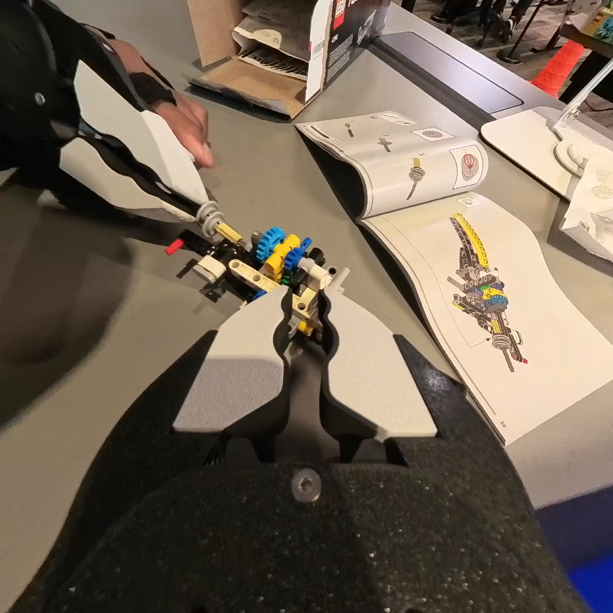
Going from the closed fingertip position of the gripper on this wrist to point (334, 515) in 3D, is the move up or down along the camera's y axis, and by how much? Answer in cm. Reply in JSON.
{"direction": "down", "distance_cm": 4.6}

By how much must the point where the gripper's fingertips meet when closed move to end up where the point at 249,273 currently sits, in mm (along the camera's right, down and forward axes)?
(-33, -10, 6)

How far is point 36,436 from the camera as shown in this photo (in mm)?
138

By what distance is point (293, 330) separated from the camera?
0.146 meters

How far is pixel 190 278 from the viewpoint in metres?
0.191

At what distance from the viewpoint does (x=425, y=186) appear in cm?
22.0

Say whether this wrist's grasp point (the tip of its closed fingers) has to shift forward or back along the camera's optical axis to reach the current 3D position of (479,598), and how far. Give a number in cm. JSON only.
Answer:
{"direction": "back", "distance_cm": 10.6}

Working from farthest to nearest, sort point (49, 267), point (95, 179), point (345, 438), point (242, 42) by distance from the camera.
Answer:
point (242, 42) > point (49, 267) > point (95, 179) > point (345, 438)

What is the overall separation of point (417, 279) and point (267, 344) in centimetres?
14.0

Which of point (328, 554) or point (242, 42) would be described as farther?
point (242, 42)

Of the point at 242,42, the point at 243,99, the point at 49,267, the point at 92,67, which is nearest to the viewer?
the point at 92,67

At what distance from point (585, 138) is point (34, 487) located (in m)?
0.602

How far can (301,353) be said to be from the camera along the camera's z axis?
0.566 ft

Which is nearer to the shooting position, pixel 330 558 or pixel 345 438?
pixel 330 558

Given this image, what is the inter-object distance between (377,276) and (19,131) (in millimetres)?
253

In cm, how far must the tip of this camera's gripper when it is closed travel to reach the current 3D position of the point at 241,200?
13.8

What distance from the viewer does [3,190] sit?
0.704 ft

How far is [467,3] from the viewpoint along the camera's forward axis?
2846mm

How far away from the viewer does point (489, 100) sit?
36.4cm

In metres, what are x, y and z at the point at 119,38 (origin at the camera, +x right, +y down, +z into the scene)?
(-0.258, -0.372, 0.356)

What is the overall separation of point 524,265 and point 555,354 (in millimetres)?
72

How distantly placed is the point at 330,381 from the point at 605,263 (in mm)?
316

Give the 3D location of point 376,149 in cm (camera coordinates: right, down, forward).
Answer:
(6.3, -14.1, 23.1)

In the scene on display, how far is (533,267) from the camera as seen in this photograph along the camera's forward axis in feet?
0.695

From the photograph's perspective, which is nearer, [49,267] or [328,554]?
[328,554]

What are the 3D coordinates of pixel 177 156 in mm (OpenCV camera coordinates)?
(-77, -90, 154)

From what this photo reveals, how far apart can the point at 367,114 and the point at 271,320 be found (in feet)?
1.116
